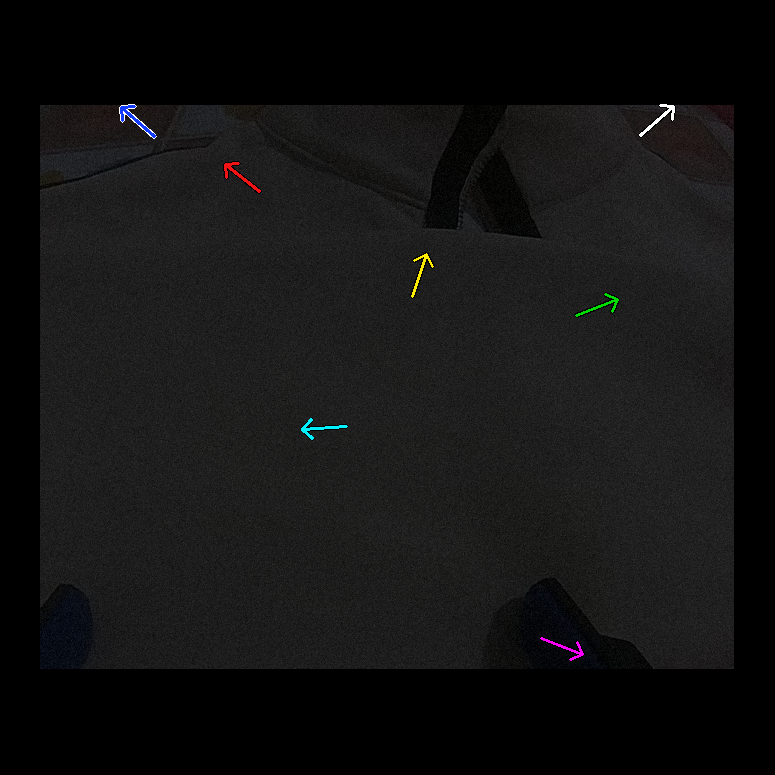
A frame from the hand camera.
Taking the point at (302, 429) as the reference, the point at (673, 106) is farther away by 0.239 metres.
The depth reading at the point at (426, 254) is 0.170 metres.
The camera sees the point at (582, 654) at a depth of 0.083 metres.
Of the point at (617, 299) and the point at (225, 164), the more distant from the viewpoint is the point at (225, 164).
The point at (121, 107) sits 0.281 metres from the camera.
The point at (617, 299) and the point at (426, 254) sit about 0.068 metres from each other.
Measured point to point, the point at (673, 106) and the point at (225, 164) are 0.392 metres apart.
